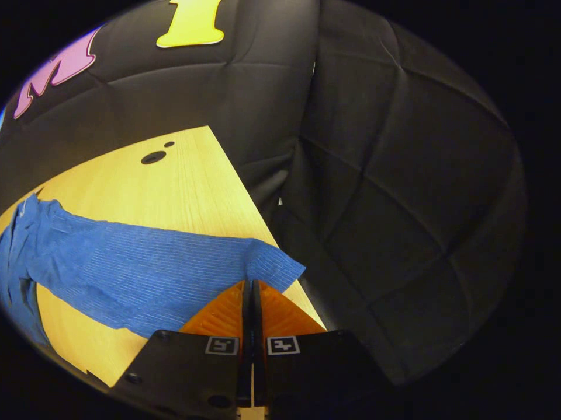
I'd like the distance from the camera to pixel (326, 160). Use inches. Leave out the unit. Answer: 21.6
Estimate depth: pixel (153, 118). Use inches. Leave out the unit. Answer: 13.8
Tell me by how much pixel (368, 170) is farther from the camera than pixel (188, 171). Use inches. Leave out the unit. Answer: 6.9
